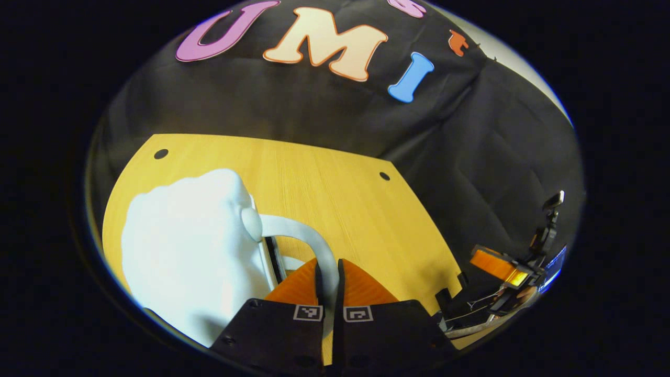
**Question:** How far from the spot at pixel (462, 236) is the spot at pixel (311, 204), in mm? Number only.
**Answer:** 946

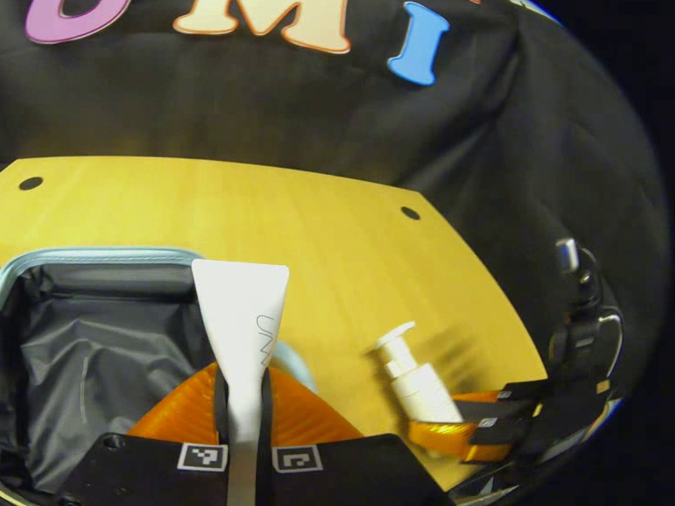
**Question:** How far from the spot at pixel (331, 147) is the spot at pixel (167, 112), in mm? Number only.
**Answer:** 383

